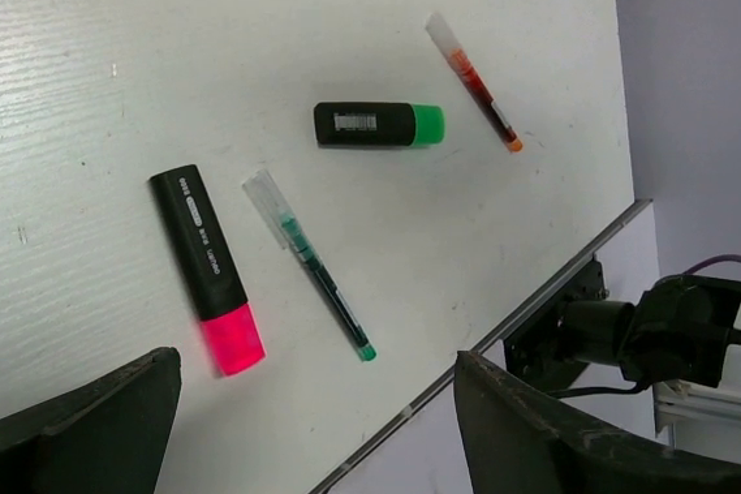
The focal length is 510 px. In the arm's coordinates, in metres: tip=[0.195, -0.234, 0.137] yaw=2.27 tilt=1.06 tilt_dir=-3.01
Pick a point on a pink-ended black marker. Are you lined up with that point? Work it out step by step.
Pink-ended black marker: at (216, 291)
Spot straight below the gripper: (141, 327)
Error right in the image ≈ 0.031 m
Error up in the image ≈ 0.017 m
Image right, in the arm's axes = (cos(yaw), sin(yaw)) = (cos(2.27), sin(2.27)) = (-0.644, 0.765)
Image up, in the arm's axes = (-sin(yaw), cos(yaw)) = (-0.765, -0.644)
Move = error right × image right + error up × image up = 0.031 × (-0.644, 0.765) + 0.017 × (-0.765, -0.644) = (-0.033, 0.013) m
New position = tip + move = (0.195, -0.234) + (-0.033, 0.013) = (0.162, -0.221) m
Distance to move = √((-0.033)² + 0.013²) = 0.035 m
Lined up (within 0.02 m)? 0.035 ≥ 0.02, so no
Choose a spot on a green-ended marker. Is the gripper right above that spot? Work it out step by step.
Green-ended marker: at (262, 190)
Spot straight below the gripper: (141, 327)
Error right in the image ≈ 0.064 m
Error up in the image ≈ 0.070 m
Image right, in the arm's axes = (cos(yaw), sin(yaw)) = (cos(2.27), sin(2.27)) = (-0.644, 0.765)
Image up, in the arm's axes = (-sin(yaw), cos(yaw)) = (-0.765, -0.644)
Move = error right × image right + error up × image up = 0.064 × (-0.644, 0.765) + 0.070 × (-0.765, -0.644) = (-0.095, 0.004) m
New position = tip + move = (0.195, -0.234) + (-0.095, 0.004) = (0.100, -0.230) m
Distance to move = √((-0.095)² + 0.004²) = 0.095 m
Lined up (within 0.02 m)? 0.095 ≥ 0.02, so no
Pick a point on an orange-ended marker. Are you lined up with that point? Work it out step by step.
Orange-ended marker: at (439, 30)
Spot straight below the gripper: (141, 327)
Error right in the image ≈ 0.218 m
Error up in the image ≈ 0.201 m
Image right, in the arm's axes = (cos(yaw), sin(yaw)) = (cos(2.27), sin(2.27)) = (-0.644, 0.765)
Image up, in the arm's axes = (-sin(yaw), cos(yaw)) = (-0.765, -0.644)
Move = error right × image right + error up × image up = 0.218 × (-0.644, 0.765) + 0.201 × (-0.765, -0.644) = (-0.294, 0.037) m
New position = tip + move = (0.195, -0.234) + (-0.294, 0.037) = (-0.099, -0.197) m
Distance to move = √((-0.294)² + 0.037²) = 0.296 m
Lined up (within 0.02 m)? 0.296 ≥ 0.02, so no
